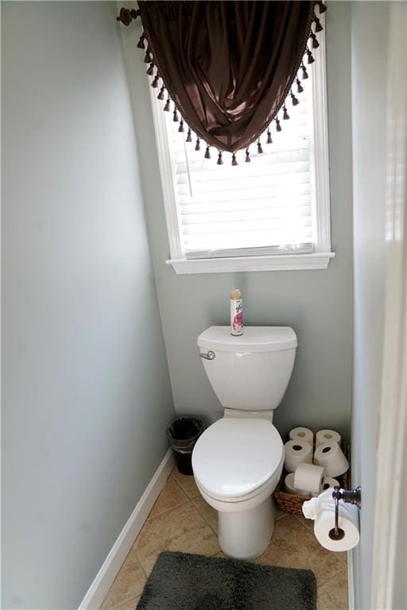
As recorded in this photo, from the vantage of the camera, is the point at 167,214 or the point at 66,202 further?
the point at 167,214

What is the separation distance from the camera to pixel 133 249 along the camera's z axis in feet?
5.78

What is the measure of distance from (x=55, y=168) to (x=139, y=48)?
813 millimetres

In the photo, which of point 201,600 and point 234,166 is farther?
point 234,166

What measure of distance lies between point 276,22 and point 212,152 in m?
0.53

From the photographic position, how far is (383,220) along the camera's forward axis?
0.59 m

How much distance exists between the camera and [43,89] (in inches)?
47.5

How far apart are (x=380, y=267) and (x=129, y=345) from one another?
4.19ft

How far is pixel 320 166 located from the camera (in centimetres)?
166

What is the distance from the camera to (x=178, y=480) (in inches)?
81.0

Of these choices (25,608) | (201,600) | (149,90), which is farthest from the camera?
(149,90)

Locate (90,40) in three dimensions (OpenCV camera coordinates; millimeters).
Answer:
(-415, -972, 1455)

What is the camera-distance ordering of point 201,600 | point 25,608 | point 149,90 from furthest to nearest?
point 149,90 > point 201,600 > point 25,608

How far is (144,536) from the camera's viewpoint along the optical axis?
1749 millimetres

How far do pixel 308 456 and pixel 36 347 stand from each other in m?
1.28

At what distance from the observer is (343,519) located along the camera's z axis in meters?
0.96

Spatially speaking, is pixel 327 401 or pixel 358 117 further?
pixel 327 401

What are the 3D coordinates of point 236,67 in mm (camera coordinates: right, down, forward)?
(128, -918, 1535)

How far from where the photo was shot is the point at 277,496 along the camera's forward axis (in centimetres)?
177

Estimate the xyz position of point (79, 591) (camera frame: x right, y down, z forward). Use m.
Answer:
(-0.42, 0.98, 1.36)

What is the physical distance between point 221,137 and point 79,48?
60 centimetres

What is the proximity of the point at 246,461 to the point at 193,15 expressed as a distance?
1697 millimetres

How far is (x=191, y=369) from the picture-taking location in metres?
2.11
